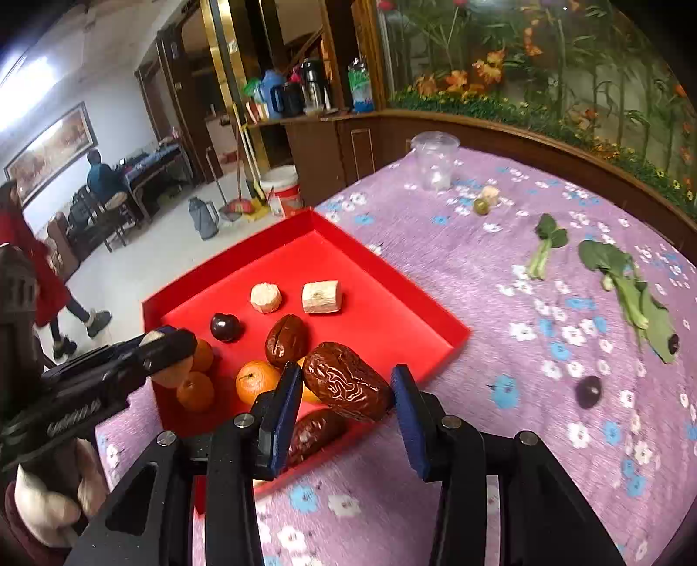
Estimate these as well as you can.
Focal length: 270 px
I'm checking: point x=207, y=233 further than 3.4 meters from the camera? No
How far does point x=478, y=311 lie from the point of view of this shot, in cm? Around 22.8 centimeters
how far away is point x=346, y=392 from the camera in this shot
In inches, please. Around 4.2 inches
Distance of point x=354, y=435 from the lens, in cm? Around 15.0 centimeters
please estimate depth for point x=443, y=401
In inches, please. Around 7.2 inches
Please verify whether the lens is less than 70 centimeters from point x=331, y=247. Yes
